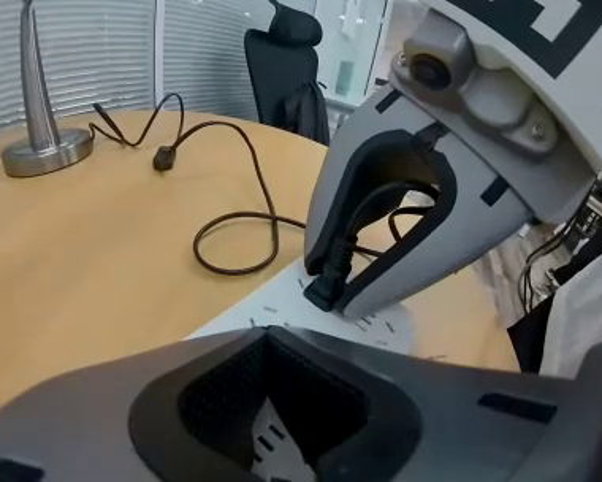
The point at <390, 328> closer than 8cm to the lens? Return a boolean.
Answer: false
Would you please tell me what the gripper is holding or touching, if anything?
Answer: A black cable's plug end.
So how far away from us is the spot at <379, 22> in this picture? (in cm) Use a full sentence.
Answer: The range from the camera to the spot at <379, 22> is 204.6cm.
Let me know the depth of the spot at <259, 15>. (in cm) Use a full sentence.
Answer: The distance from the camera to the spot at <259, 15> is 81.9cm.
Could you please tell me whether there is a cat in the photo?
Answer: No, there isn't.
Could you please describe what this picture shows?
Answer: Grey gripper fingers are at work over a light wooden table with a black cable and a metal stand on it, in a room with window blinds and a black chair.
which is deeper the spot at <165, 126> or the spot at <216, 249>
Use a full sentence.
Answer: Between the spot at <165, 126> and the spot at <216, 249>, the greater distance from the camera belongs to the spot at <165, 126>.
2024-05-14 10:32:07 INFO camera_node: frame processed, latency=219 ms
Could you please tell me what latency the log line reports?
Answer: The log line reports a latency of 219 ms.
